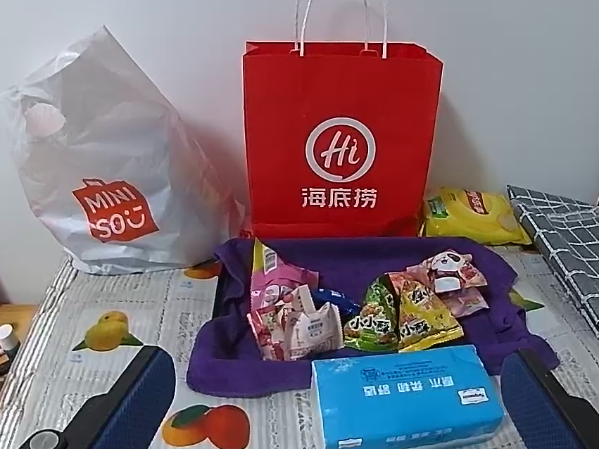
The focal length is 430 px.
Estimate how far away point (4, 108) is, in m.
0.364
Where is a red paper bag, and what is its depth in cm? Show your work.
Location: (341, 144)
Endpoints: (244, 101), (438, 96)
Span in the image = √((438 − 244)² + (101 − 96)²) = 194 px
Actual span ≈ 22.3 cm
Depth = focal length × actual span / span in the image = 430 × 22.3 / 194 = 49.4 cm
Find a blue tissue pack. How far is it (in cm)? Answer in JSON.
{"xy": [405, 405], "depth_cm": 32.6}
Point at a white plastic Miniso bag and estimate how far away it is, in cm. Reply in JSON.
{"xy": [99, 172], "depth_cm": 42.3}
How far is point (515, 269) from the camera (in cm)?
57.8
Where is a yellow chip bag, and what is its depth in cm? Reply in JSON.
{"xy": [472, 215], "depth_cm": 62.0}
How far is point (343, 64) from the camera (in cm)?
45.2
